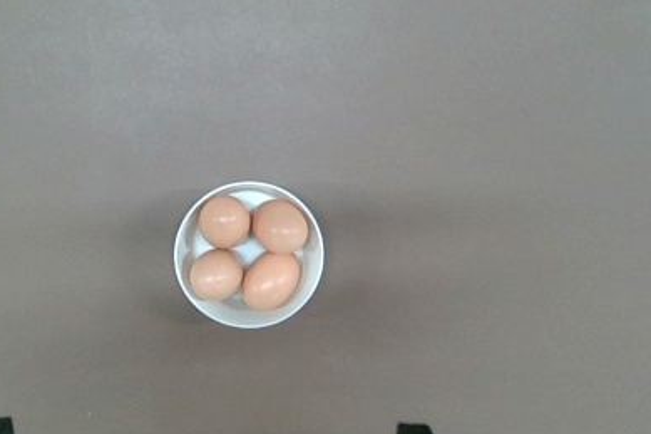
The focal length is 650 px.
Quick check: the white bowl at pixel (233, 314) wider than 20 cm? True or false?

false

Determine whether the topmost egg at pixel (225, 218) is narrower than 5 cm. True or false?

true

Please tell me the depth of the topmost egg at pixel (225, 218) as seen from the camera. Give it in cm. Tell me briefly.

Looks like 50.5 cm.

